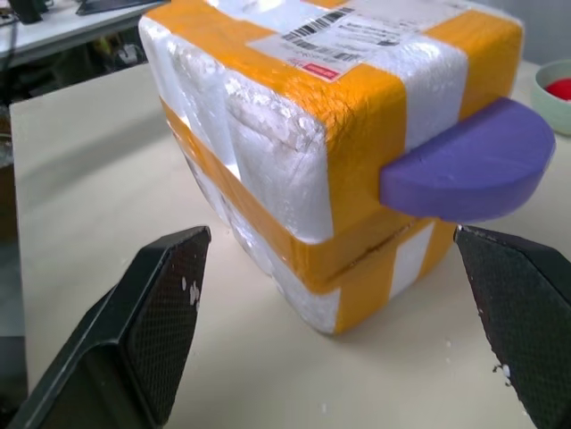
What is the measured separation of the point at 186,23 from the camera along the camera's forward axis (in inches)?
8.56

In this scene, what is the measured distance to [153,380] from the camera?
0.065 metres

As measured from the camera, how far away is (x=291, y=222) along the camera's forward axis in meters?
0.165

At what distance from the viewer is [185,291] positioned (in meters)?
0.081

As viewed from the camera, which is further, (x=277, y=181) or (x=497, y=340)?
(x=277, y=181)

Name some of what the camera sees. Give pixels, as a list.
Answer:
- crate [358, 296]

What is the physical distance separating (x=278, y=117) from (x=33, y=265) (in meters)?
0.375

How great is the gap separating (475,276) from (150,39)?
238 millimetres

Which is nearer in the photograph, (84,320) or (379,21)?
(84,320)

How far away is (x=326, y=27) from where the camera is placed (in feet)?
0.600

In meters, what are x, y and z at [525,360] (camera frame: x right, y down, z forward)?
(0.050, 0.030, 0.071)

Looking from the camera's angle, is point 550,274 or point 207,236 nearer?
point 550,274

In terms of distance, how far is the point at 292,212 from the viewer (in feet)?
0.518

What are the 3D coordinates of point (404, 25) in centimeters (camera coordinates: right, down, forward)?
(6.0, -9.2, 17.0)

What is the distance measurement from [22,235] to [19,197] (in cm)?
7.9

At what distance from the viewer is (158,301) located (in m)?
0.067

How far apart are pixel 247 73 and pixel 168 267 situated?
11.1cm

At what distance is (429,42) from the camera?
154mm
